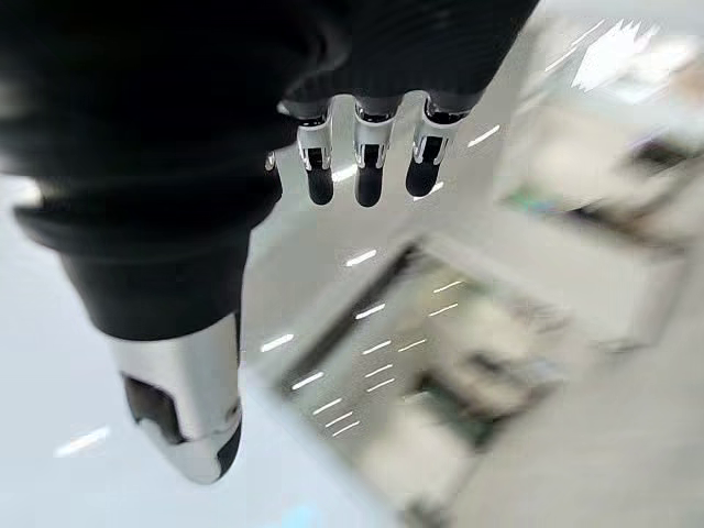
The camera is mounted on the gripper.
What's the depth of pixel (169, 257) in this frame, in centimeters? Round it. Around 9 centimeters.
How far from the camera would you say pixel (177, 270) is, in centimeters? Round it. 10 centimeters.
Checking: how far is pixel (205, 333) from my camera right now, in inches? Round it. Looks like 5 inches.
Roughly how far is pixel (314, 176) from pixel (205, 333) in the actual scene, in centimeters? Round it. My estimate is 7 centimeters.
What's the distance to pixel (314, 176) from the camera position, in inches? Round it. Maybe 5 inches.
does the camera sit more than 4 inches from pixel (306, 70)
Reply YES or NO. NO
